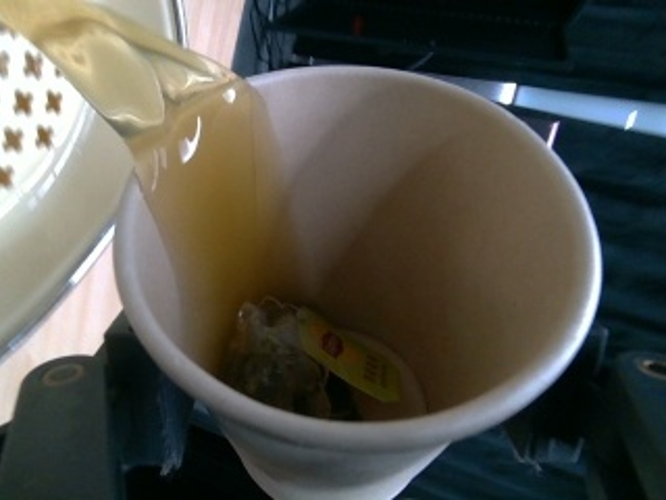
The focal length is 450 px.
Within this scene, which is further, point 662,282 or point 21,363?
point 662,282

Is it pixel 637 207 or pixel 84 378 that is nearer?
pixel 84 378

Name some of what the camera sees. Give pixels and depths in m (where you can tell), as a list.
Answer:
- yellow tag (356, 361)
- paper cup (433, 261): 0.109 m

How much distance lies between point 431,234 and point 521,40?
187.0 centimetres

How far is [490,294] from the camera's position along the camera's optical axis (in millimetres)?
92

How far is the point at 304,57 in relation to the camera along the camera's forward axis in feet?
6.857

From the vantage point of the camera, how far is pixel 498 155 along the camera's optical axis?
8.5cm

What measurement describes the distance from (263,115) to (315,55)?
2.162 meters

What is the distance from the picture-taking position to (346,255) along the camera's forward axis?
13.6 centimetres

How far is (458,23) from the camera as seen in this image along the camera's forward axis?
1742mm

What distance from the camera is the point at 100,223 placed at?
13.6 centimetres

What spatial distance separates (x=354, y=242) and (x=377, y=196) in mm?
22

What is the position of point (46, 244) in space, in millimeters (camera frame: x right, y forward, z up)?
(-85, 127, 2)

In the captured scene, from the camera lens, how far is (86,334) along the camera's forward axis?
12.59 inches

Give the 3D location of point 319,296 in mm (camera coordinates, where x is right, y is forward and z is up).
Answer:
(-5, 153, -16)

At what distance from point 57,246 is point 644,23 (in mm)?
2244

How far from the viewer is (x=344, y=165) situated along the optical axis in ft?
0.345

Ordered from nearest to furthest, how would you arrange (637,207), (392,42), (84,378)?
(84,378), (392,42), (637,207)
